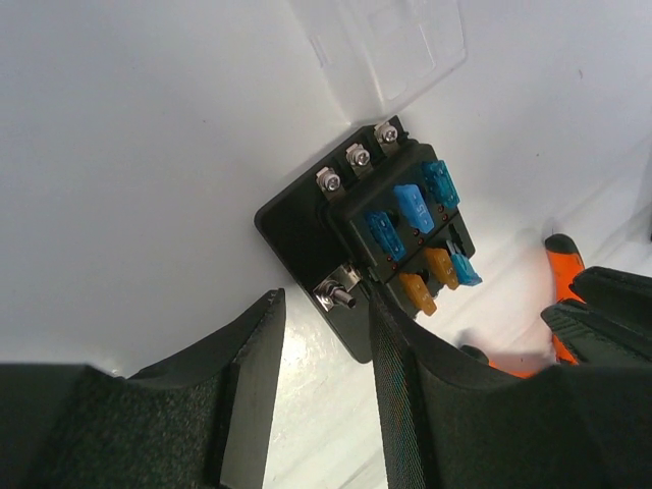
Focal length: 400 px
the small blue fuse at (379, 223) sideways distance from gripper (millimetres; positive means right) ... 25
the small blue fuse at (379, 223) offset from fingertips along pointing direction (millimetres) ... 13
